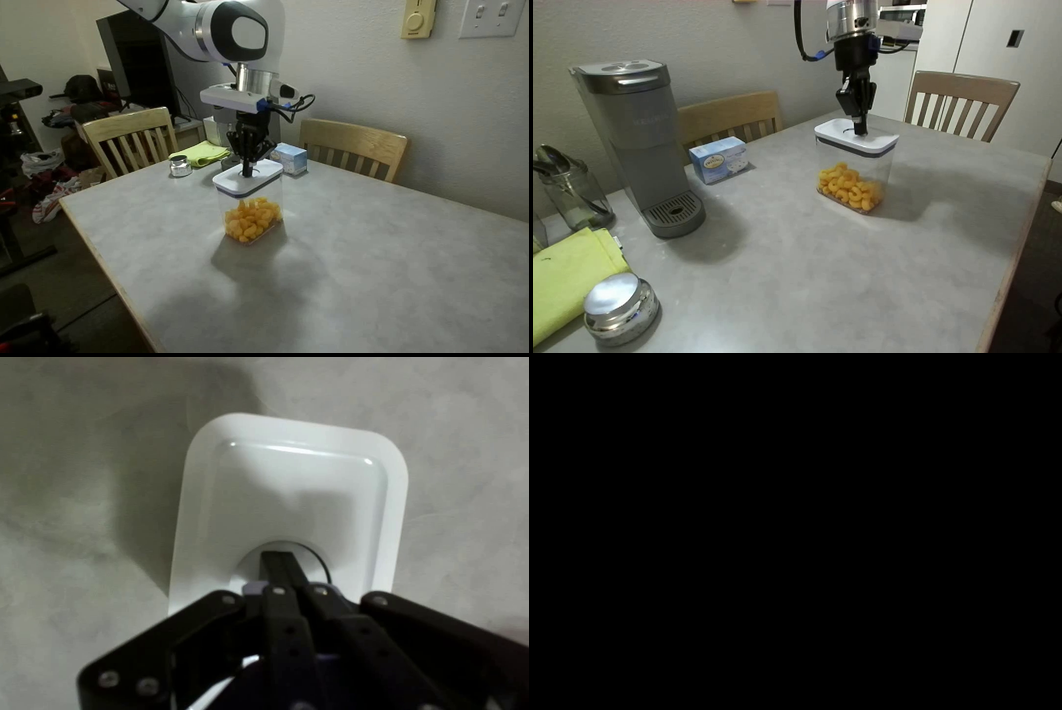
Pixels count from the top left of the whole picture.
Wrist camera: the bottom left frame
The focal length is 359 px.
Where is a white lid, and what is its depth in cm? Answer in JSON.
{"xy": [284, 479], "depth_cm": 16.3}
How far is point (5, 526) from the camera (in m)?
0.318
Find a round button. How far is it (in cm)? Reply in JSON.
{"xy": [251, 568], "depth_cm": 17.2}
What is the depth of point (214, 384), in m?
0.311
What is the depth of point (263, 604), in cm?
11.8
